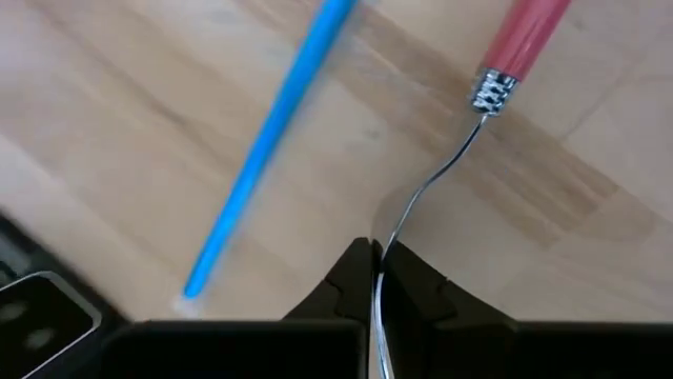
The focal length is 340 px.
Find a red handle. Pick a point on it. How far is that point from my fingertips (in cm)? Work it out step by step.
Where the fingertips would meet: pixel (371, 249), depth ~ 10.9 cm
Red handle: pixel (533, 16), depth ~ 8.1 cm
Forward = object depth - fingertip depth = 8.1 - 10.9 = -2.8 cm
Right of the fingertips ~ 3.7 cm
Down from the fingertips ~ -6.1 cm
Straight-line distance = sqrt(forward**2 + right**2 + down**2) = sqrt((-2.8)**2 + 3.7**2 + (-6.1)**2) = 7.7 cm
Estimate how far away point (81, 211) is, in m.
0.165
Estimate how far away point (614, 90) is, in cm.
8.7
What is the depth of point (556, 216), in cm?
10.1
